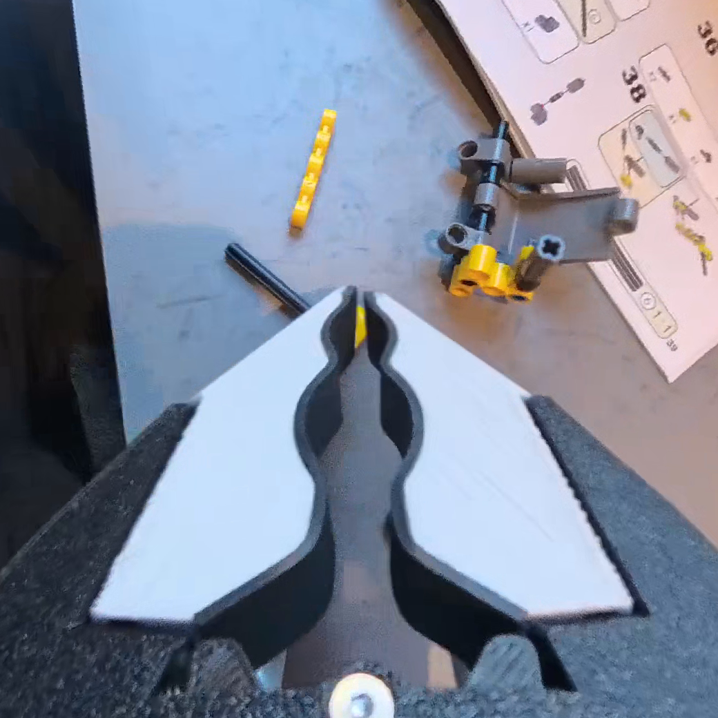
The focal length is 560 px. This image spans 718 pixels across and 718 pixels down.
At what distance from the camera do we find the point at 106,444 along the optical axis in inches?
9.09

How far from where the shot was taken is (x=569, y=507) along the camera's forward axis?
77mm

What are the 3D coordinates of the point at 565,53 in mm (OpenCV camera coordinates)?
(70, -104, 186)

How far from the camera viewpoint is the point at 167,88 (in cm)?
16.8

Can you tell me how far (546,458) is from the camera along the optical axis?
8.5 cm

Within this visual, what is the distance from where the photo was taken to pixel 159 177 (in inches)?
6.44

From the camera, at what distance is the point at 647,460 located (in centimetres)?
18.3

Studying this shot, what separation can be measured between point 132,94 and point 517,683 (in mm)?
177

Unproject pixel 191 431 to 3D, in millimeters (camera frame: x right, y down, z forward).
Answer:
(-27, 12, 90)

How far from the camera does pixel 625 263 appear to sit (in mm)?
191

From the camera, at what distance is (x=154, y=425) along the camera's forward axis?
91 mm

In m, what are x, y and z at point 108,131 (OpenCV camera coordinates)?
(-0.073, -0.066, 0.162)

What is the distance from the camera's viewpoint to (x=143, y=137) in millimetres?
164
